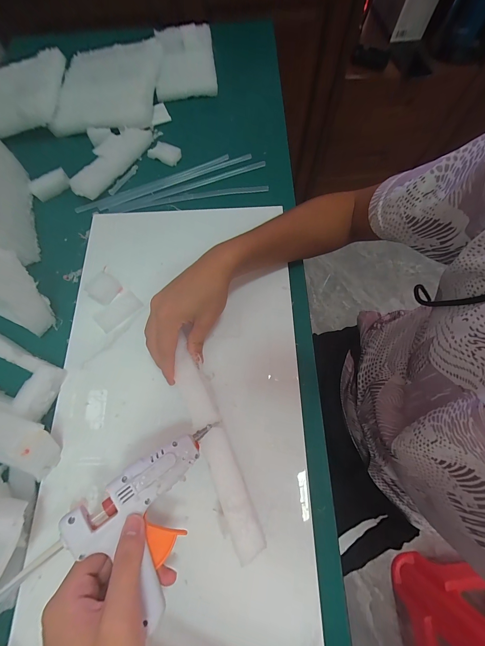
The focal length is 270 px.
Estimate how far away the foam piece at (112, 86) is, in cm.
49.6
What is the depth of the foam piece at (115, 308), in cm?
36.4
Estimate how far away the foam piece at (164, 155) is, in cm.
45.7
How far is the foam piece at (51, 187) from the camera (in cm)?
43.2
